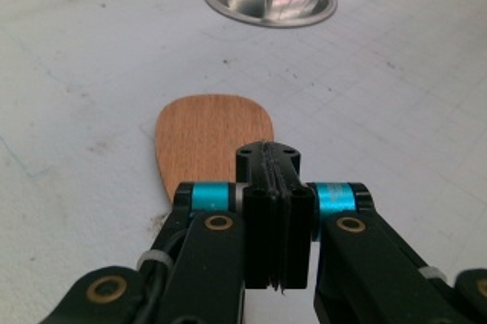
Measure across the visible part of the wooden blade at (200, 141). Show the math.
Actual size ≈ 7.8 cm
Edge pixels: (158, 155), (269, 120)
Size in pixels = √((269 − 158)² + (155 − 120)²) = 116 px
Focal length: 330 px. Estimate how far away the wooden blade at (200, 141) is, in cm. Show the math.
Depth = focal length × actual size / size in pixels = 330 × 7.8 / 116 = 22.2 cm
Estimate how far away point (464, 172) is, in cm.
21.2
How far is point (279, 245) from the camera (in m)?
0.076
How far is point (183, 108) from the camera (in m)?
0.226
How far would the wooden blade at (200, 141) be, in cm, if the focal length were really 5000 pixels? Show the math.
Depth = focal length × actual size / size in pixels = 5000 × 7.8 / 116 = 336.2 cm
